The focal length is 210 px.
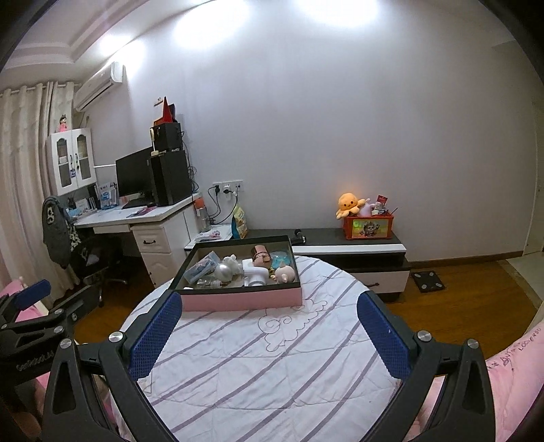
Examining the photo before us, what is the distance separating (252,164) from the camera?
146.7cm

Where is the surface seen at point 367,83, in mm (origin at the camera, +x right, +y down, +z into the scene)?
(698, -1052, 1067)

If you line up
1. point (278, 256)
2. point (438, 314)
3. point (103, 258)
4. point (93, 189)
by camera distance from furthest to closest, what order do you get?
point (93, 189)
point (103, 258)
point (438, 314)
point (278, 256)

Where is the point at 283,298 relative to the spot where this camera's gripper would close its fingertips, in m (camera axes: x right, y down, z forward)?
(0.029, 0.094, 0.274)

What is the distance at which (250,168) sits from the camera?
1.48 meters

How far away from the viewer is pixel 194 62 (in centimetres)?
119.0

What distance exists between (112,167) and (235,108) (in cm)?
150.2

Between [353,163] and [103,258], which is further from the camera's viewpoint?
[103,258]

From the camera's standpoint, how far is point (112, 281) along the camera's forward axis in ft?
5.32

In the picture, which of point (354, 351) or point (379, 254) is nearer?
point (354, 351)

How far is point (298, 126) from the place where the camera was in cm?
130.3

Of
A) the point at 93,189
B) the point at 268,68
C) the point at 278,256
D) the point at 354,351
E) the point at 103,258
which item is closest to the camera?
the point at 354,351

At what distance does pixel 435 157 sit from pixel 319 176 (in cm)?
97.7

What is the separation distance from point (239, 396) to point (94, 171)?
8.860 feet

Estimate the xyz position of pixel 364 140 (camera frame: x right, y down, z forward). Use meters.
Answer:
(0.673, -0.646, 1.246)

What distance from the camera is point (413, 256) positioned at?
1479mm

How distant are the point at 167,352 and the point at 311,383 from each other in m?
0.26

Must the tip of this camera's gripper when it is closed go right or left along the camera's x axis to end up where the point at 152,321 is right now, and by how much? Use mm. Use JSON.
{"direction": "left", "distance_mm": 53}

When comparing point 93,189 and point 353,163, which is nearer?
point 353,163

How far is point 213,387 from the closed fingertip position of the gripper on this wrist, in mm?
244

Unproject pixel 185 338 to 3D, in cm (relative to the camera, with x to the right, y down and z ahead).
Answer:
(-15.7, 20.1, 34.1)

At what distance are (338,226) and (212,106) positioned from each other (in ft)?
4.34

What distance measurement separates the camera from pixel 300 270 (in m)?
0.53

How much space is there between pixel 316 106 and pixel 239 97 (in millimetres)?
551

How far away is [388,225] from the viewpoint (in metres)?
1.23

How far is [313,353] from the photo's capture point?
0.967ft

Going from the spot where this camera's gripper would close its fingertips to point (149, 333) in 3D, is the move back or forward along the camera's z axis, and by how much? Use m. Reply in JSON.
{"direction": "back", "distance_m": 0.056}
